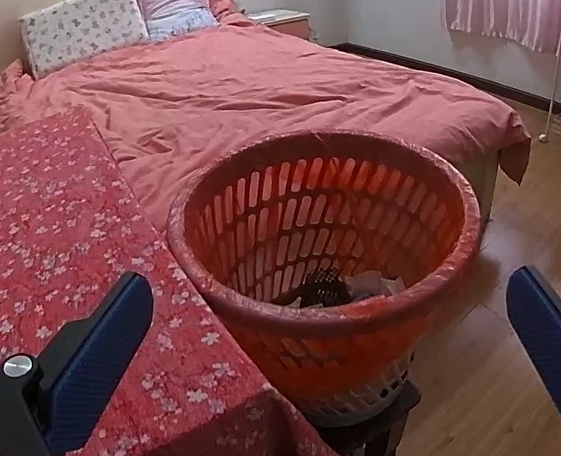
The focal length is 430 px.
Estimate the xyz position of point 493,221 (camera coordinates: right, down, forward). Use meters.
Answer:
(0.728, -0.003, 1.343)

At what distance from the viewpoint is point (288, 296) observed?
1.830 ft

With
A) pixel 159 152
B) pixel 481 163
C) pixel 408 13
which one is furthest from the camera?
pixel 408 13

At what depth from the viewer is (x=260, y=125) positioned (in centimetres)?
107.6

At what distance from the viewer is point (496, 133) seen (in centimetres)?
104.5

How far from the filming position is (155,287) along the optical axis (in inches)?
11.13

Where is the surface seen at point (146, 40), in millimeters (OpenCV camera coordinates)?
(-724, -938, 1993)

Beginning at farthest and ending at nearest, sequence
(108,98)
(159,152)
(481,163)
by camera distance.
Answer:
(108,98)
(481,163)
(159,152)

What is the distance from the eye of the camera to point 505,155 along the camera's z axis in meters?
1.18

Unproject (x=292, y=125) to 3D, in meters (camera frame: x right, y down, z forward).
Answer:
(0.029, -0.257, 1.048)

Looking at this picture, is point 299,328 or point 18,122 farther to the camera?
point 18,122

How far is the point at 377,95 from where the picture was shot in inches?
45.73

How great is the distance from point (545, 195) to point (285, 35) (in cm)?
136.8

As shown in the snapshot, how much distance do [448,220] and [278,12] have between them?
2565mm

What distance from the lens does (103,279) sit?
0.29m

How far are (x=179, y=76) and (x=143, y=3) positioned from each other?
0.85m

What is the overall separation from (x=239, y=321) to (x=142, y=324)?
169 mm

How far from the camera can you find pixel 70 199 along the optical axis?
1.254ft

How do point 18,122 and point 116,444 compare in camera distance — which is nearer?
point 116,444

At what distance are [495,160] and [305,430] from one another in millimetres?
1217

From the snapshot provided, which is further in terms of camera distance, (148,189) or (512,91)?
(512,91)

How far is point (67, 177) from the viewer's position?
41.8 cm

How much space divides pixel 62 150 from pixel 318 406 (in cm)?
41.1
